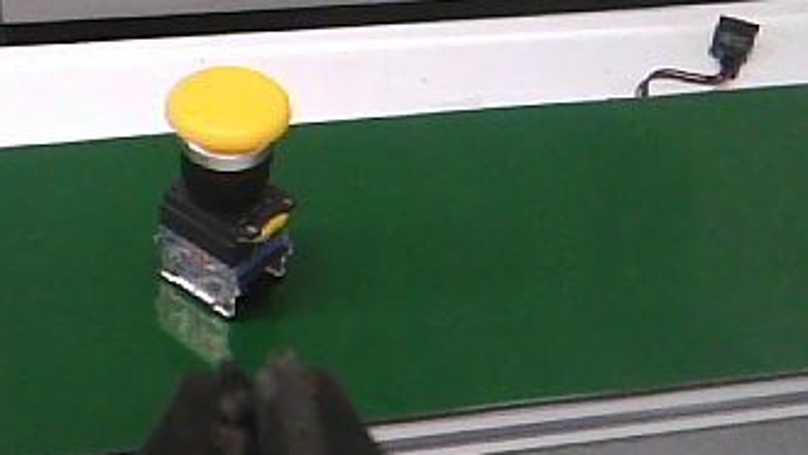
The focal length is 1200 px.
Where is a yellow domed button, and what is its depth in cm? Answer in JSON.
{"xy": [231, 111], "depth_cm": 34.6}
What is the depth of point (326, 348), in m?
0.384
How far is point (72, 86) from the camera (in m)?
0.607
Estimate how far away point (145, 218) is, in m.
0.427
